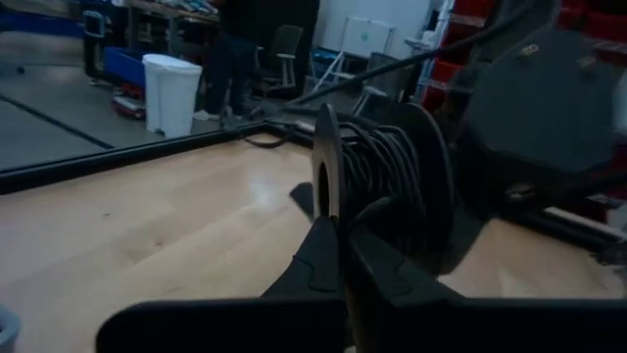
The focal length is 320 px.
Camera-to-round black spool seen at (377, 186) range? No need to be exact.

0.11 m

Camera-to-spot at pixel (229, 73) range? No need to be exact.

3.40 m

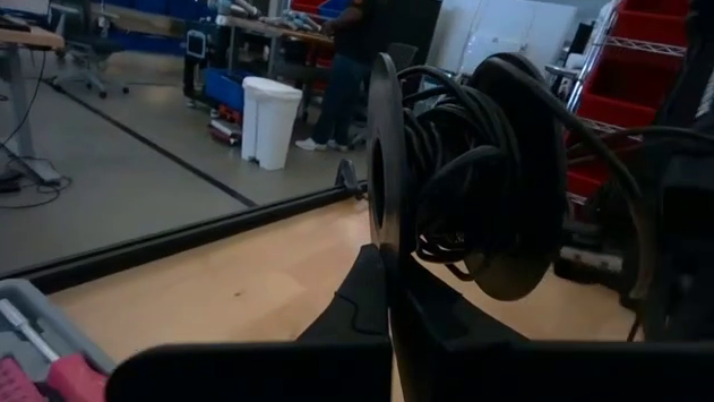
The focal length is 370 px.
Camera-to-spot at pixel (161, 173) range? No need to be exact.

2.39 m

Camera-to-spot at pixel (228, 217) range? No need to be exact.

0.44 m

